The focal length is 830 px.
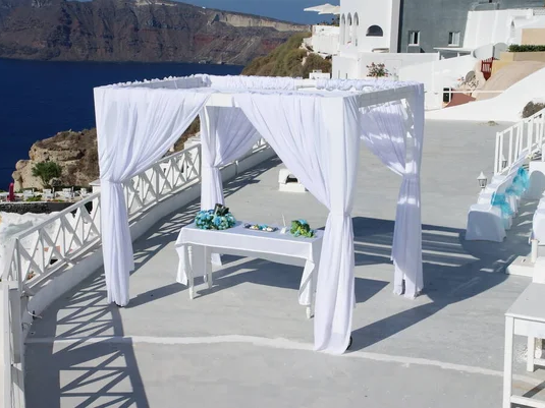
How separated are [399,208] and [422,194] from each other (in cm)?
466

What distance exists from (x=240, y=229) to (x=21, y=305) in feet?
7.31

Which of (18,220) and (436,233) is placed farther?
(18,220)

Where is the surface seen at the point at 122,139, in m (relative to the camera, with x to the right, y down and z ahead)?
(-1.47, -0.63, 8.18)

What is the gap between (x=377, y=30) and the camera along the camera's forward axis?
42.7 m

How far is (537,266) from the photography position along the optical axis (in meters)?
7.35

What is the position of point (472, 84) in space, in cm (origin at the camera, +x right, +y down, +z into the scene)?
(650, -388, 2724)

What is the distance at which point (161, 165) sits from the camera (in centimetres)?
1211

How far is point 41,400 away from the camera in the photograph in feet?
20.6

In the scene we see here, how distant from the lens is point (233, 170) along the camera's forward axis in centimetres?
1442

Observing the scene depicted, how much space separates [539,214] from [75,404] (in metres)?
6.16

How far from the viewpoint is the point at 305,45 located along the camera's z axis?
6503 centimetres

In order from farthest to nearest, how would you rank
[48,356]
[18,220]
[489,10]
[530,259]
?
[489,10], [18,220], [530,259], [48,356]

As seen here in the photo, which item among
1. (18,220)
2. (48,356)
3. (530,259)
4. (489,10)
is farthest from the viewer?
(489,10)

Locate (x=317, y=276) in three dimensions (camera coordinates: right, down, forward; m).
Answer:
(0.42, 0.68, 7.90)

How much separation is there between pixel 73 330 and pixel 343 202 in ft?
9.06

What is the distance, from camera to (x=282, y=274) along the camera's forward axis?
9.30 metres

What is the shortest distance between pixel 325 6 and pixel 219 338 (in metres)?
50.1

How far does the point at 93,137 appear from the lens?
50.4m

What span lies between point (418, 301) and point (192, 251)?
2.38 meters

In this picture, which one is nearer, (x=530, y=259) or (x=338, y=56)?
(x=530, y=259)

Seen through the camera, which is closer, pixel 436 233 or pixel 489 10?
pixel 436 233

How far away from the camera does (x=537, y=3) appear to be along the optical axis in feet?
125
